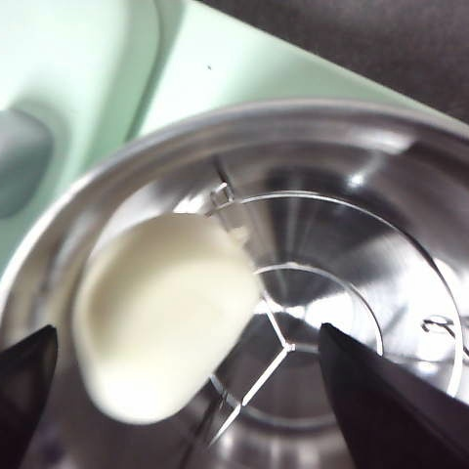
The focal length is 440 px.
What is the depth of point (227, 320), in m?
0.128
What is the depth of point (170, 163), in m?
0.138
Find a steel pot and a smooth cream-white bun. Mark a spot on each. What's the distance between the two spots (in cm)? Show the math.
Steel pot: pixel (356, 122), depth ~ 11.8 cm
Smooth cream-white bun: pixel (160, 314), depth ~ 12.4 cm
Gap across the image ~ 7.4 cm
Depth gap = 12.4 - 11.8 = 0.6 cm
Straight-line distance = sqrt(gap across the image**2 + depth gap**2) = sqrt(7.4**2 + 0.6**2) = 7.4 cm
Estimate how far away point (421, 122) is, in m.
0.109
